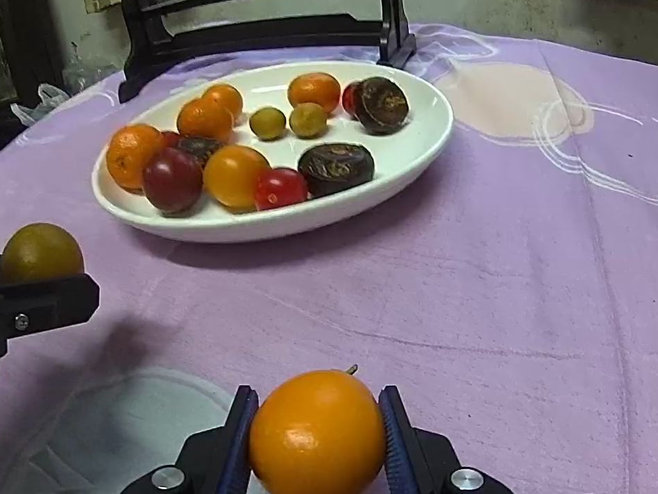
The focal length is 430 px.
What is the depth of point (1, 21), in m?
0.961
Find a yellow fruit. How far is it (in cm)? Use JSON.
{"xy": [40, 251], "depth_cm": 13.5}
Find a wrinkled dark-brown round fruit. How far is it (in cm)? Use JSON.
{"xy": [330, 166], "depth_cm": 22.3}
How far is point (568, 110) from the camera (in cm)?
29.3
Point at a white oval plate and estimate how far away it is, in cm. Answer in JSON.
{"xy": [198, 228], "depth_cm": 19.5}
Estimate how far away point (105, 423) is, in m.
0.166
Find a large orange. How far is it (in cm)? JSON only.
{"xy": [318, 439], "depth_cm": 9.2}
